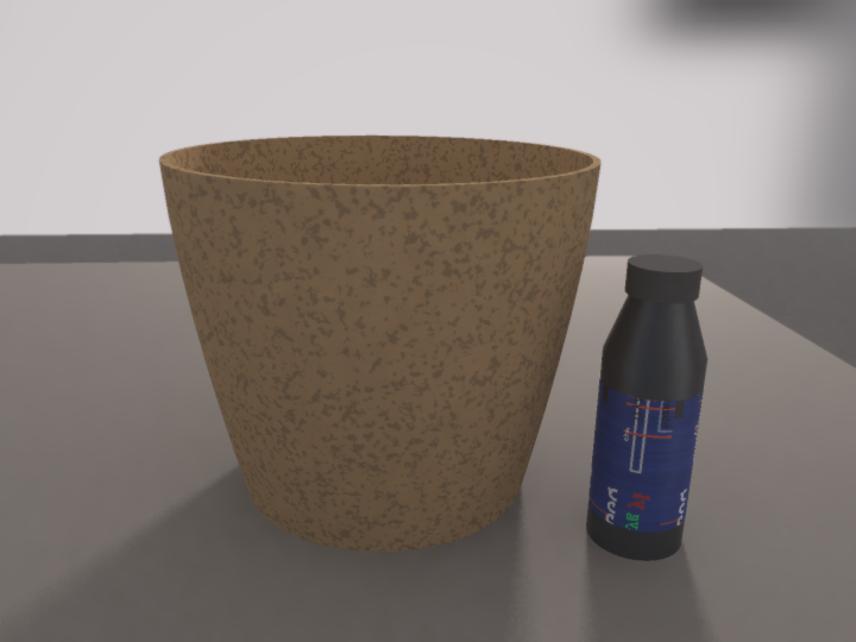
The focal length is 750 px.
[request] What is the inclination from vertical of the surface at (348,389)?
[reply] ~10 deg
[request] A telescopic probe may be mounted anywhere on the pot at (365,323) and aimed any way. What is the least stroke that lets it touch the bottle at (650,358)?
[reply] ~0.7 inches
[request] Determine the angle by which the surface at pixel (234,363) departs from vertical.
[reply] ~10 deg
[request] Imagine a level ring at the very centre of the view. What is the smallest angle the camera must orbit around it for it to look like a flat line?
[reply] ~19 deg
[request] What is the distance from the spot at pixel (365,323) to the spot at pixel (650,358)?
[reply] ~4.6 inches
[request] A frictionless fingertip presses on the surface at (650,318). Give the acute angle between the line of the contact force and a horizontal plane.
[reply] ~19 deg
